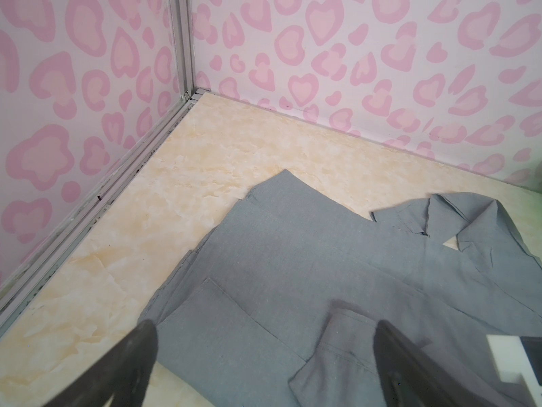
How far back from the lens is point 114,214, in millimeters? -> 336 mm.
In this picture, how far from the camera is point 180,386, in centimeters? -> 23.6 cm.
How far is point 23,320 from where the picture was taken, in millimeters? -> 243 mm.
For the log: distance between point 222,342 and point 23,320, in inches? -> 8.8 in.
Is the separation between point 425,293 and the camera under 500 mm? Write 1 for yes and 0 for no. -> 1
